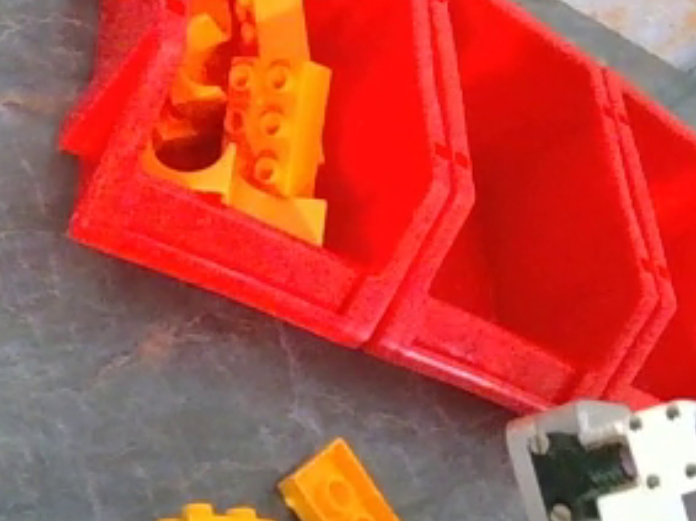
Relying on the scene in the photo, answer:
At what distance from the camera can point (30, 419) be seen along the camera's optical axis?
28.5 centimetres

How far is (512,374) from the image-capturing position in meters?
0.403

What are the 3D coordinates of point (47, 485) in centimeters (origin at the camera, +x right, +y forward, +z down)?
(-9.0, 27.8, 6.7)

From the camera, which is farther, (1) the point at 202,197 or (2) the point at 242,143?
(2) the point at 242,143

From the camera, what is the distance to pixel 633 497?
24.0 centimetres

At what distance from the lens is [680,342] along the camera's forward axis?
0.540 m

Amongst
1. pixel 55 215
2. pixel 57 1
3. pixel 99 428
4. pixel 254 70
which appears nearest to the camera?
pixel 99 428

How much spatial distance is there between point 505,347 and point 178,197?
155mm

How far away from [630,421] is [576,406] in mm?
14

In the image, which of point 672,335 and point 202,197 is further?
point 672,335

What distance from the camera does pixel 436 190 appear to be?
0.353 metres

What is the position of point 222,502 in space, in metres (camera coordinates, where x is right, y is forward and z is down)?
(-0.042, 0.319, 0.082)

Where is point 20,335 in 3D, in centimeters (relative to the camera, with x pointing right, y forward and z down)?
(-10.4, 29.8, 2.3)

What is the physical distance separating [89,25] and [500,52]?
0.195 metres

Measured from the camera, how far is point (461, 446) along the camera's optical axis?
418 mm

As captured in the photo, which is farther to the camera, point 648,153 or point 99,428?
point 648,153

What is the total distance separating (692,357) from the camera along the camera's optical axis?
0.532 metres

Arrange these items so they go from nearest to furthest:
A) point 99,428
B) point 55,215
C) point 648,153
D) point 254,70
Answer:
point 99,428, point 55,215, point 254,70, point 648,153

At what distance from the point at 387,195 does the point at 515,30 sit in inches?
5.64

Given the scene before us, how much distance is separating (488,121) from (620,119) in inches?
2.51

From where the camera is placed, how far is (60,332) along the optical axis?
0.309 m

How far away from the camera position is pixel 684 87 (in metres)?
0.832

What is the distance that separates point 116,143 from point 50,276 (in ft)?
0.180
